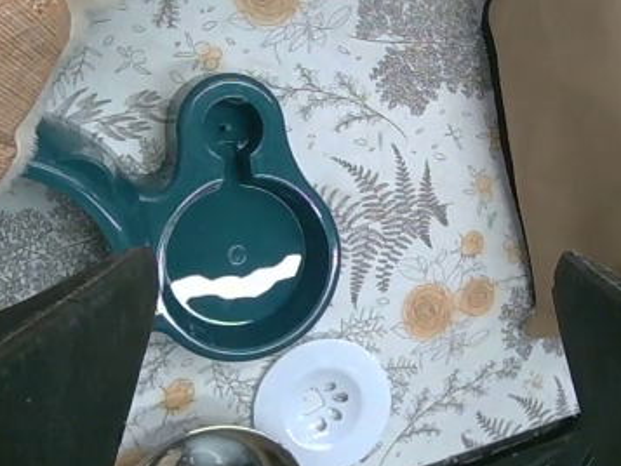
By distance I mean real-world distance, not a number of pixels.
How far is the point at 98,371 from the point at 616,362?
0.088m

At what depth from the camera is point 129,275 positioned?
0.136 meters

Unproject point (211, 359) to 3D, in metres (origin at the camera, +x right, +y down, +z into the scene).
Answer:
(-0.060, 0.077, 0.430)

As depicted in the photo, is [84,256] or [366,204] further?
[366,204]

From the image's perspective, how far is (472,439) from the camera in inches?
19.90

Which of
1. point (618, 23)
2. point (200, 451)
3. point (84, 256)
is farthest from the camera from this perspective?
point (200, 451)

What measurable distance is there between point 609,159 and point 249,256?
0.224m

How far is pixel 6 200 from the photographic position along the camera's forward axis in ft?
1.248

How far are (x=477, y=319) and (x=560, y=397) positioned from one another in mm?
107

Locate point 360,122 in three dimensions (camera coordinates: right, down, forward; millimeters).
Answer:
(33, -72, 438)

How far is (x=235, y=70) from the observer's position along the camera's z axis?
0.406 meters

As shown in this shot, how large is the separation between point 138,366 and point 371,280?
1.053 feet

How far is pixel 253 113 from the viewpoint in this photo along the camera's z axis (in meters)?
0.381

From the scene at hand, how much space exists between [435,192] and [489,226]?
0.052m

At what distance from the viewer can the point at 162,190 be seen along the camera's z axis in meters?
0.371

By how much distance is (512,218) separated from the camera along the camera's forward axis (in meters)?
0.487

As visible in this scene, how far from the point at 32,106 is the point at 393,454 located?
0.332 metres

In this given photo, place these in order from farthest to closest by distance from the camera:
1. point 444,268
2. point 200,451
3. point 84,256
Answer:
point 444,268 → point 200,451 → point 84,256

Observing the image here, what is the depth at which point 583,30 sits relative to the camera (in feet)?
1.238

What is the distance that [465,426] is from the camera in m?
0.502

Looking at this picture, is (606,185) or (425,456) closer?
(606,185)

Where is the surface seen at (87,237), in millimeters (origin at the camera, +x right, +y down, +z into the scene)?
(-125, 2, 396)

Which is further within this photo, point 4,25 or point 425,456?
point 425,456
